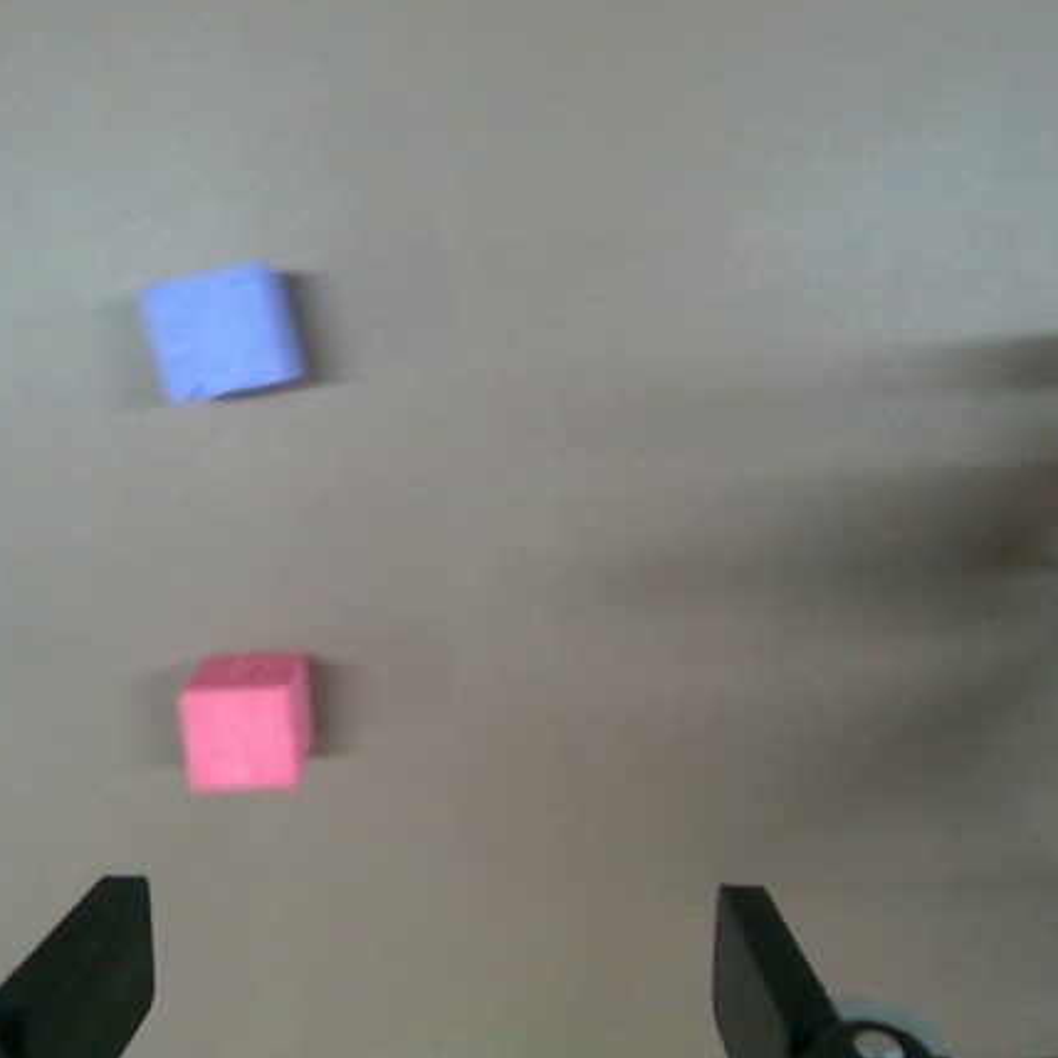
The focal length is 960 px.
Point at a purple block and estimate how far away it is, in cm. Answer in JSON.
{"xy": [221, 325], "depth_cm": 47.5}
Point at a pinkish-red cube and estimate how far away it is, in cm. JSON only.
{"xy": [243, 700], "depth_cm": 52.4}
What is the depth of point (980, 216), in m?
0.532
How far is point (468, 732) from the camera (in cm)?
59.5
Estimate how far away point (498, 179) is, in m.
0.515
